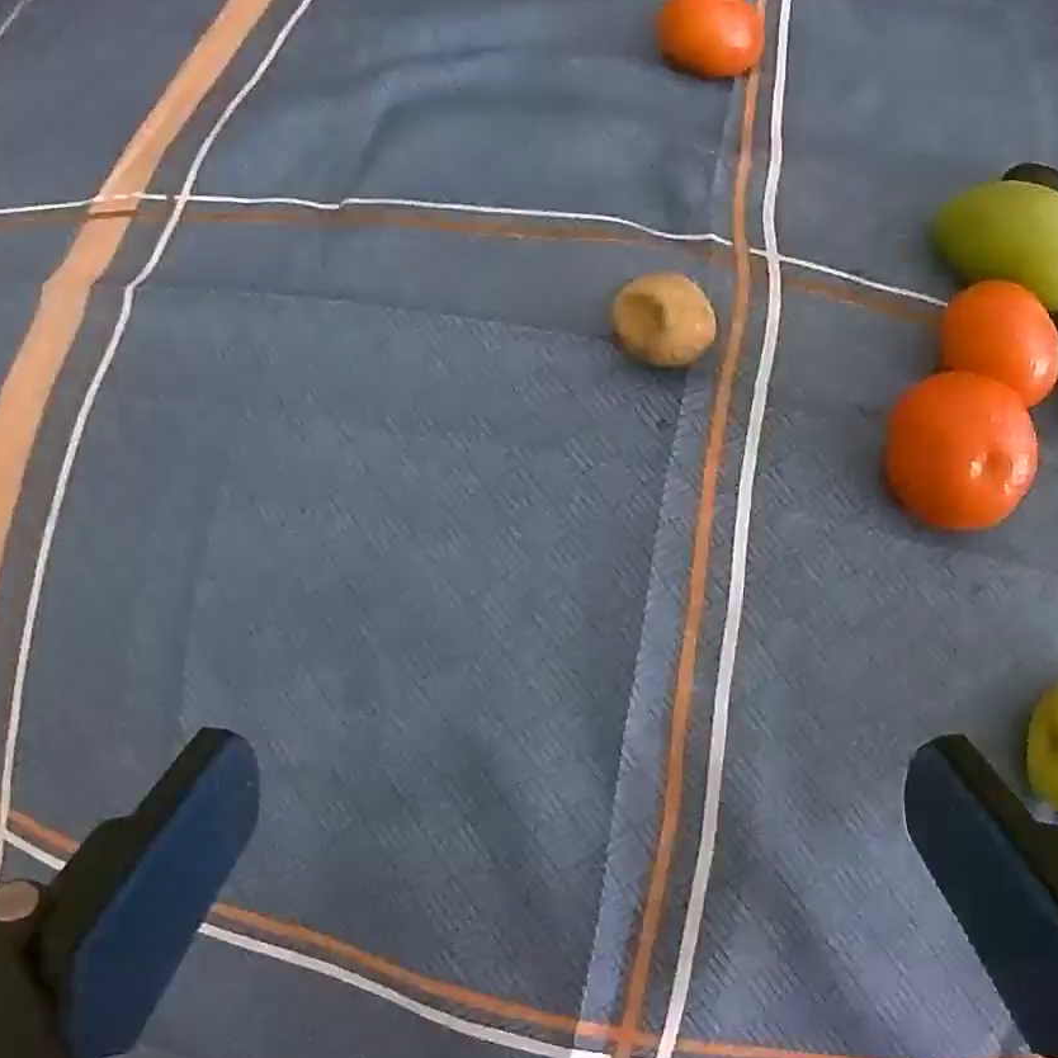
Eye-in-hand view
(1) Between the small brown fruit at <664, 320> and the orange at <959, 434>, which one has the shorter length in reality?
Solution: the small brown fruit
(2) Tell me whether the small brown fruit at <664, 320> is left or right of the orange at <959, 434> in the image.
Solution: left
